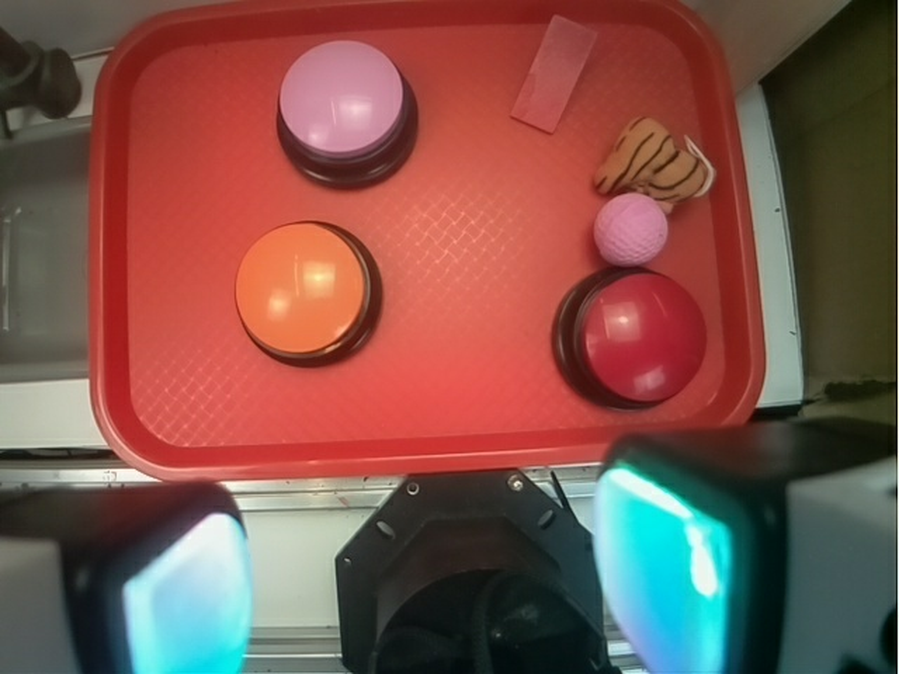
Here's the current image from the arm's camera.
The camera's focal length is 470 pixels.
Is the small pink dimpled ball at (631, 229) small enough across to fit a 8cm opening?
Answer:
Yes.
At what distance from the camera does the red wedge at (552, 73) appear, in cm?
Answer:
28.4cm.
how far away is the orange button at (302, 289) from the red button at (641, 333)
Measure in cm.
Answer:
18.8cm.
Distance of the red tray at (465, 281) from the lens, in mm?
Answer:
289mm.
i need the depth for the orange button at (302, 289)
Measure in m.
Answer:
0.256m.
